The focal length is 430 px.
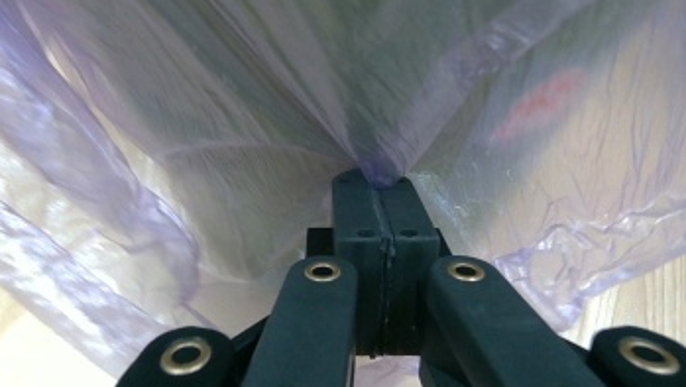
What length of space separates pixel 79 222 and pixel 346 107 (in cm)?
12.6

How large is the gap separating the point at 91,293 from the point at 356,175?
12.1 centimetres

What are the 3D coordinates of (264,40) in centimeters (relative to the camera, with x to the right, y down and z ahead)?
(-1.9, -3.6, 10.1)

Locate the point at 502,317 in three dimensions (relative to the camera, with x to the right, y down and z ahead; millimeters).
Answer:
(24, 18, 63)

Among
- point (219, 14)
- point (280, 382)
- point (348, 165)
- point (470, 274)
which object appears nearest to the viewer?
point (280, 382)

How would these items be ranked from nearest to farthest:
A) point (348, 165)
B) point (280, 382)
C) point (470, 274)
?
point (280, 382), point (470, 274), point (348, 165)

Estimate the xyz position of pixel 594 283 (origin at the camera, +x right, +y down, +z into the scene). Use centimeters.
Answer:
(10.8, 3.9, 18.4)

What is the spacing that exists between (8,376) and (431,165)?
179mm

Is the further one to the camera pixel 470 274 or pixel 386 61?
pixel 386 61

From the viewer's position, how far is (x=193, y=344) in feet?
0.197

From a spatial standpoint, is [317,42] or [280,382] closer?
[280,382]

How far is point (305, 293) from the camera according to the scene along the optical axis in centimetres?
6.9

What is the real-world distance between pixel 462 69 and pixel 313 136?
4.4 centimetres

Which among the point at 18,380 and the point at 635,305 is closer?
the point at 18,380

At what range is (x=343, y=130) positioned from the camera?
4.69 inches

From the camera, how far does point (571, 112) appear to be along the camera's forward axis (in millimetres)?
128

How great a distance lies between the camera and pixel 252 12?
98 mm

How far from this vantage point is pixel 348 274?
7.4cm

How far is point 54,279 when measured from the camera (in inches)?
6.66

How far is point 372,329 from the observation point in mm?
87

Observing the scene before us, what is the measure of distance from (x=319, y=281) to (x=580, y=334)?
6.07 inches

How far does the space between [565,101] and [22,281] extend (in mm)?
213

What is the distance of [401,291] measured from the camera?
85 millimetres
